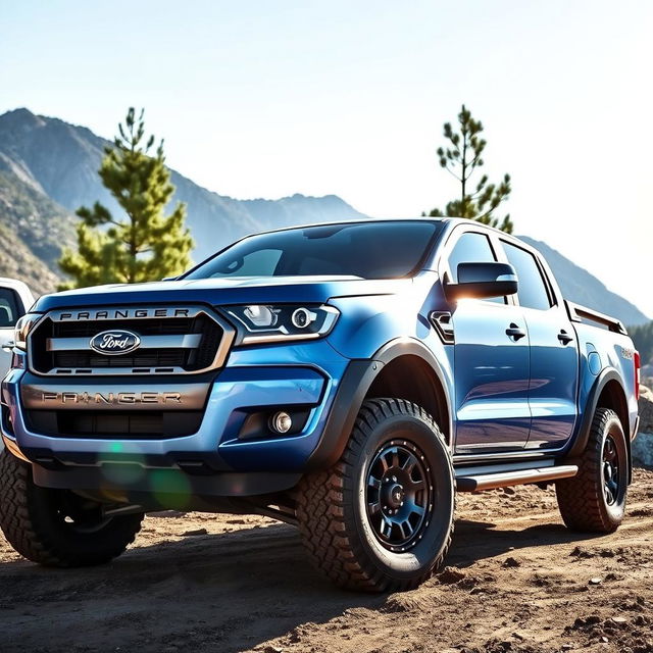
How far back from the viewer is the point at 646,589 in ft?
15.2

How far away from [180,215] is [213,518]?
31.0 m

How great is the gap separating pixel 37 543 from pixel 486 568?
2374 mm

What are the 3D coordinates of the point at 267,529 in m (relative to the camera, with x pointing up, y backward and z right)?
(-1.51, -7.41, -0.44)

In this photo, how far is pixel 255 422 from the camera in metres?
4.19

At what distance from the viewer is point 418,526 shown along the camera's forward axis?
15.6 feet

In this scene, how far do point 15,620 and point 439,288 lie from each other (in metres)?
2.62

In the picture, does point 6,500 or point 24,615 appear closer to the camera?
point 24,615

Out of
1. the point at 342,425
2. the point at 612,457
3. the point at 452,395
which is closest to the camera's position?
the point at 342,425

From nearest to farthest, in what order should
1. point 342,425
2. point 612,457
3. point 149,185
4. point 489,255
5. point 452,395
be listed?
point 342,425
point 452,395
point 489,255
point 612,457
point 149,185

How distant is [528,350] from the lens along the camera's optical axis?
19.8ft

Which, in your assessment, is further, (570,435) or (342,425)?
(570,435)

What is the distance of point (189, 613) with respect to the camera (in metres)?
4.27

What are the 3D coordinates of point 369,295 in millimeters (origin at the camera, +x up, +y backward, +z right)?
(145, -4648, 203)

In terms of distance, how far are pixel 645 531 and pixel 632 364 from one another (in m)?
1.47

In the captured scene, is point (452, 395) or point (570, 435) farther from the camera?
point (570, 435)

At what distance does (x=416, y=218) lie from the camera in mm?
5934

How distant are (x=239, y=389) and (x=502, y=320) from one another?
7.09ft

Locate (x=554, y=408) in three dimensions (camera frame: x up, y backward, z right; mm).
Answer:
(-526, -6375, 1461)

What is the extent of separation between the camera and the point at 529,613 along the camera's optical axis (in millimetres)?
4184

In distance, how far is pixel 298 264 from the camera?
19.0 ft

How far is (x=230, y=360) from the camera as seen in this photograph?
419cm

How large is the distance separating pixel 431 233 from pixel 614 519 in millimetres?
2771
